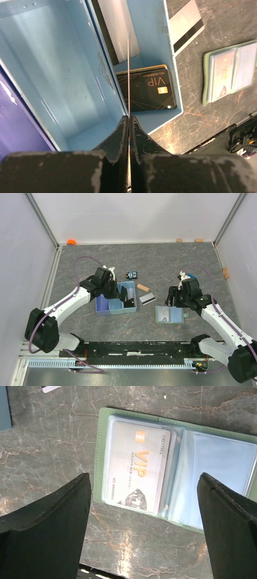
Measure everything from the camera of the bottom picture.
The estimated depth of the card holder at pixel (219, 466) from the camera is 21.4 centimeters.
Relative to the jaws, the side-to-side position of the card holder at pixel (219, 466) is 6.5 centimeters to the right.
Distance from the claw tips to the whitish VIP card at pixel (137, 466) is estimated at 8.6 centimeters.
